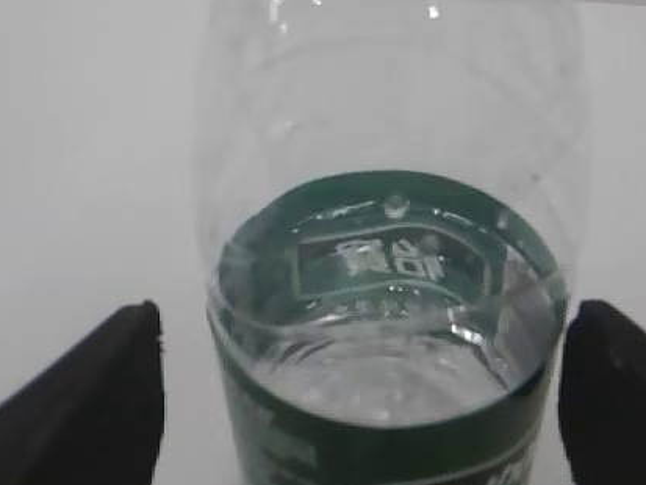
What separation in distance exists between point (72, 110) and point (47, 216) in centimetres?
7.0

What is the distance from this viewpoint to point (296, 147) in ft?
0.981

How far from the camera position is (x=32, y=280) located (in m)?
0.251

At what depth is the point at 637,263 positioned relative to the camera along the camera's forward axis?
0.794 ft

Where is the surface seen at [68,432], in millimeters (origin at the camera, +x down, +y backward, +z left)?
(20, -87, 27)

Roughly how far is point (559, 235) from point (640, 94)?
0.102m

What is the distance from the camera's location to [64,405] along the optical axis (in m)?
0.090

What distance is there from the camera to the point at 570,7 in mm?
379

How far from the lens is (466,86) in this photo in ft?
1.071

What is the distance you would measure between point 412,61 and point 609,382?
0.869 feet

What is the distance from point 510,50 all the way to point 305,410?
0.276 meters

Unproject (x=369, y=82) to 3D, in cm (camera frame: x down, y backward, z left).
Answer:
(-7.1, -33.4, -2.1)

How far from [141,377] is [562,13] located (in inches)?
13.00

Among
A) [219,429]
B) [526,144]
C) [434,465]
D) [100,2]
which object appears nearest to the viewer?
[434,465]

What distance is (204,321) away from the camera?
234mm

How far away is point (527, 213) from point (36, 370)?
16.2 centimetres

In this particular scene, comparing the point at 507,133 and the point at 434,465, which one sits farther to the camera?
the point at 507,133

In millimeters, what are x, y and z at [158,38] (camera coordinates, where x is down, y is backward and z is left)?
(-100, -373, 80)

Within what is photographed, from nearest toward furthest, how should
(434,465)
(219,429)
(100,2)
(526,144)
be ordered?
(434,465), (219,429), (526,144), (100,2)

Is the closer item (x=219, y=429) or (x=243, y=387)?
(x=243, y=387)

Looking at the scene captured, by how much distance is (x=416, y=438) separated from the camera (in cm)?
11.2

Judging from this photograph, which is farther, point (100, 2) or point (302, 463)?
point (100, 2)

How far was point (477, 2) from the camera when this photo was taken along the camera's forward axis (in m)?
0.388
